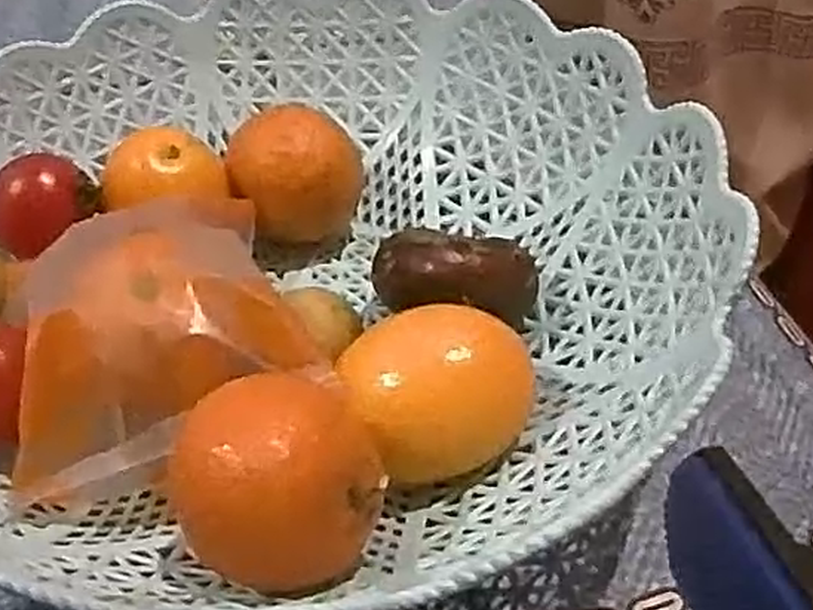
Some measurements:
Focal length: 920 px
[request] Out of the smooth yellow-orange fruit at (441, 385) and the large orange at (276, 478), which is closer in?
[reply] the large orange
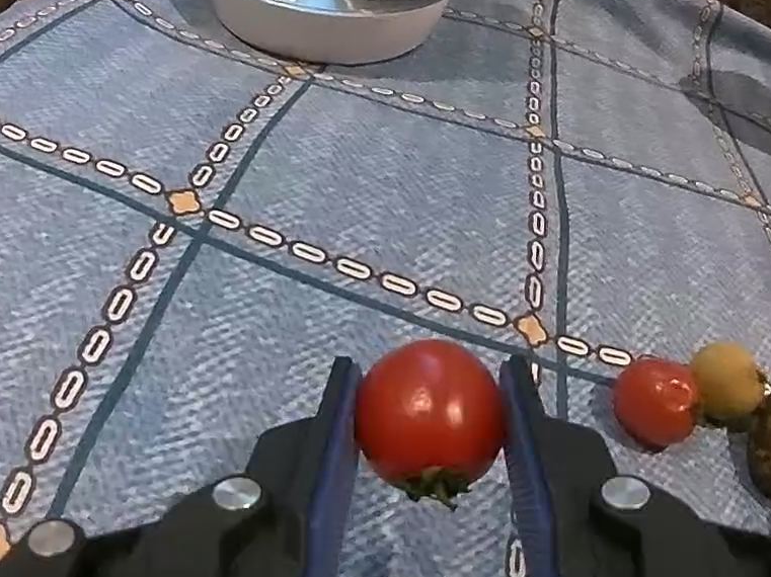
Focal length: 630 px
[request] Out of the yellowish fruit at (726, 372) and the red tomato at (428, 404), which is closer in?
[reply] the red tomato
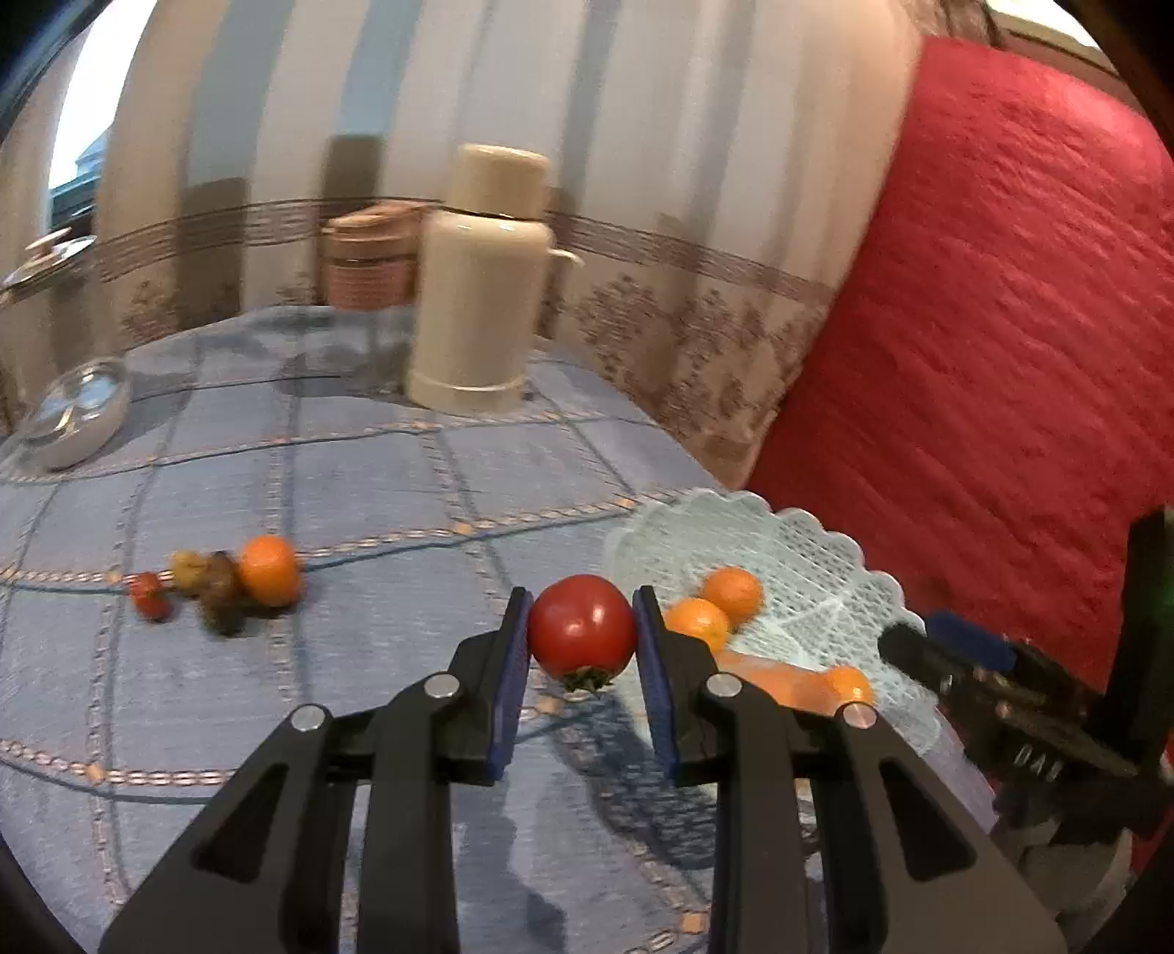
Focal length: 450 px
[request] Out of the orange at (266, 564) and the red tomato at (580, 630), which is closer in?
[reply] the red tomato
